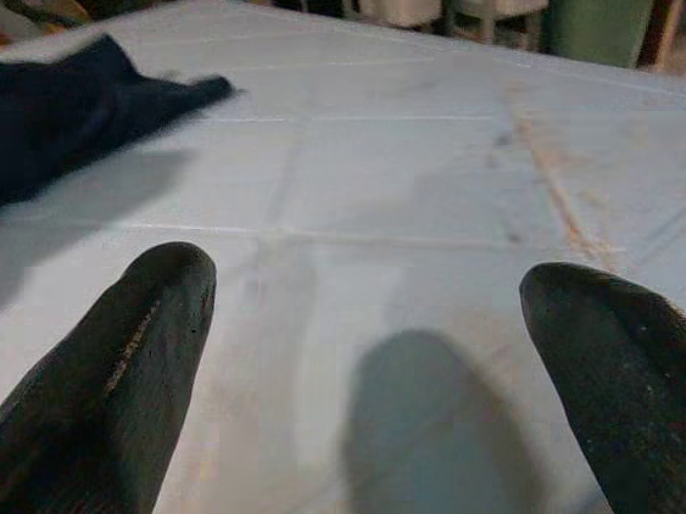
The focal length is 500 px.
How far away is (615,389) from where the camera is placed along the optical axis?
7.3 centimetres

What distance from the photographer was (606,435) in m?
0.076

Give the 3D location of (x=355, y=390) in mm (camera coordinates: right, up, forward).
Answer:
(3, -36, 135)

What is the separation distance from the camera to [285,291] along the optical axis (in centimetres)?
17.0

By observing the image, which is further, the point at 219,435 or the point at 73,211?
the point at 73,211

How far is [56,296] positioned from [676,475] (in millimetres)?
194

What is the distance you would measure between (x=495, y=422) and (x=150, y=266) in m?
0.089

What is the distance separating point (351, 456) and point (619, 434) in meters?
0.065

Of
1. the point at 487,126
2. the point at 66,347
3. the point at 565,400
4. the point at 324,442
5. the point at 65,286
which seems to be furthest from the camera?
the point at 487,126

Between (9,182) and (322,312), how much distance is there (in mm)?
191

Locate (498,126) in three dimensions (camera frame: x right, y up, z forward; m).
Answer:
(0.080, 0.067, 0.253)

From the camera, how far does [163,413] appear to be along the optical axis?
0.076 meters

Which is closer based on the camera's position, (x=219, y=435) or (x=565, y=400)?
(x=565, y=400)

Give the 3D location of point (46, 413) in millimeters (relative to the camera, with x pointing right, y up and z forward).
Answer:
(-34, -18, 57)

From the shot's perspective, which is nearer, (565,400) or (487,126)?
(565,400)

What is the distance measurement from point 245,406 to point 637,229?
144 mm

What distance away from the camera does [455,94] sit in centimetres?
29.7

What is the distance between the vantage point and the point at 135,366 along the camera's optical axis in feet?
0.216

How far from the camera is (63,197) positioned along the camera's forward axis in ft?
0.818

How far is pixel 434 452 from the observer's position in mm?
118

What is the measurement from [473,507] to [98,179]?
24.0cm

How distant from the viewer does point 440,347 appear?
5.61 inches

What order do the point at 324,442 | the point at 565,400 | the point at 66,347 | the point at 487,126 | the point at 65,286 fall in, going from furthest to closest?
the point at 487,126 → the point at 65,286 → the point at 324,442 → the point at 565,400 → the point at 66,347
